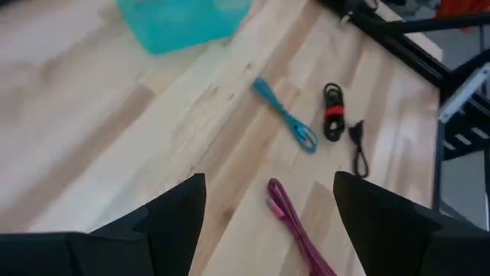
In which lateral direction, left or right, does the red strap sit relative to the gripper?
right

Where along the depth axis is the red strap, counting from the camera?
429 millimetres

